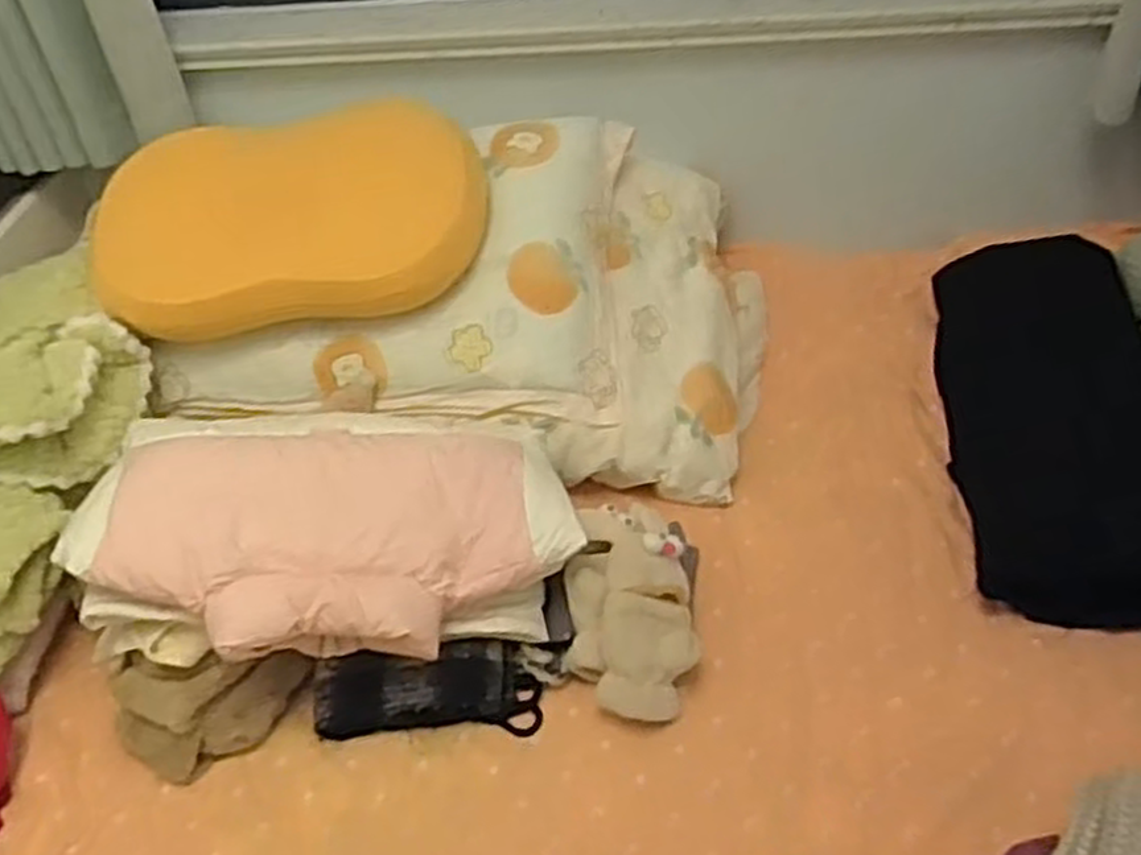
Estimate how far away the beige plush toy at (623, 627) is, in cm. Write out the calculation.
Endpoints: (633, 505), (633, 722)
Real size: about 24.4 cm
Apparent size = 722 - 505 = 217 px
Focal length: about 1000 px
Distance from the camera = focal length * real size / apparent size = 1000 * 24.4 / 217 = 112.4 cm
